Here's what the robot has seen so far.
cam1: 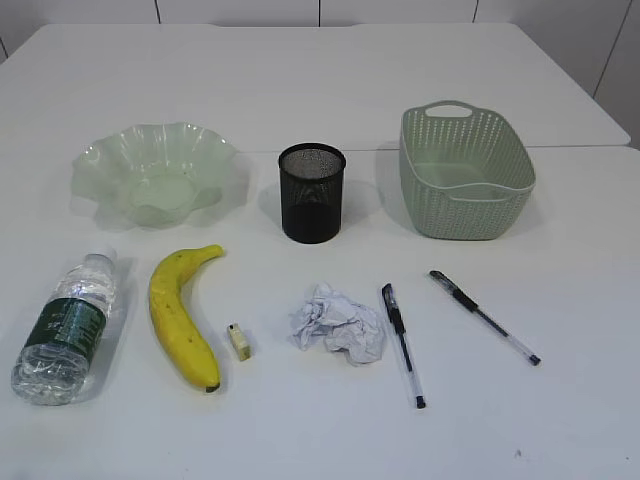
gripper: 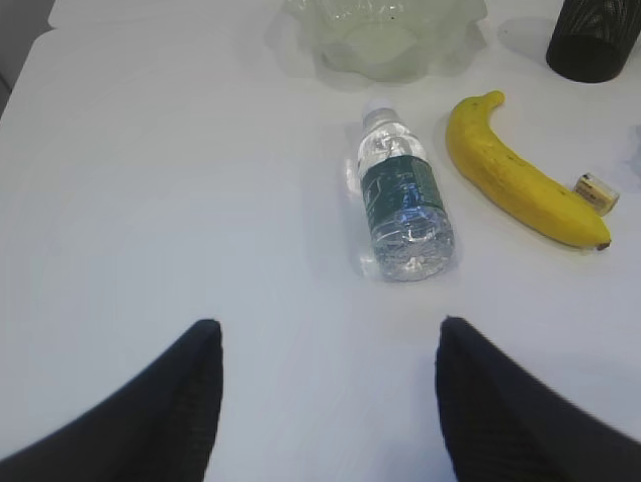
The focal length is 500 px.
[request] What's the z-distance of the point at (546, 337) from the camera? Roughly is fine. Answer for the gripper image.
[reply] 36 centimeters
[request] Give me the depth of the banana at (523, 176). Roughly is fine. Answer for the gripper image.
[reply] 40 centimeters
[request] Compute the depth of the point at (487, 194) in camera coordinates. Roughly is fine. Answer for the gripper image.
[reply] 43 centimeters
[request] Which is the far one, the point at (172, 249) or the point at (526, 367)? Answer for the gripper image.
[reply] The point at (172, 249)
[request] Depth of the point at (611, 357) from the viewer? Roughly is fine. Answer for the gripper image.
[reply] 35 centimeters
